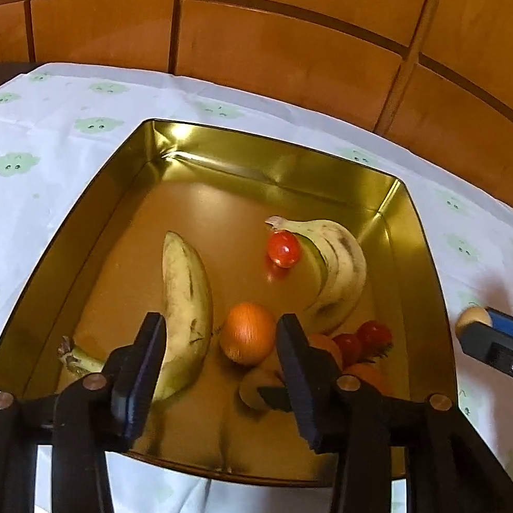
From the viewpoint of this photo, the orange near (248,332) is 185 millimeters away.
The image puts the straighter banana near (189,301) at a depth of 194 millimeters.
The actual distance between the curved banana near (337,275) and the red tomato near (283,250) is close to 46 millimeters.
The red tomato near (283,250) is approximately 26 millimeters in width.
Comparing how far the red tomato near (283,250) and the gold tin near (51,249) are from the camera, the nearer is the gold tin.
